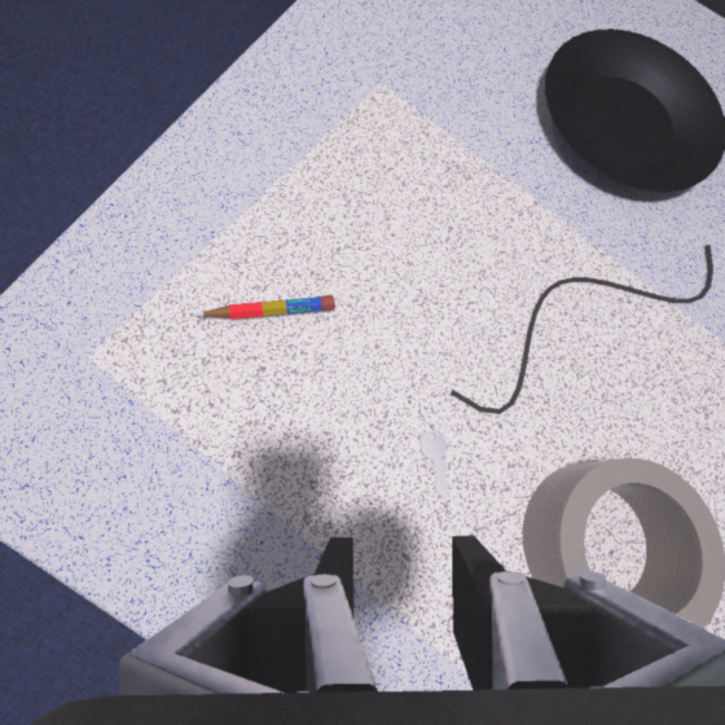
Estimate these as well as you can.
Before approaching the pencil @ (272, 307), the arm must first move 70 millimeters to the left and 90 millimeters up.
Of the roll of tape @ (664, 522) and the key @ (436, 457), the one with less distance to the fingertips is the key.
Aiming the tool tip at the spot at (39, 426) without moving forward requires 210 millimeters to the left and 12 millimeters up.
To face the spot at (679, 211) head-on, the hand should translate 269 millimeters to the right and 183 millimeters up.
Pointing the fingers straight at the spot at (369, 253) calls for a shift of 3 millimeters to the left and 134 millimeters up.
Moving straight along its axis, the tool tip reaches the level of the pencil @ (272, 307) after 216 millimeters.
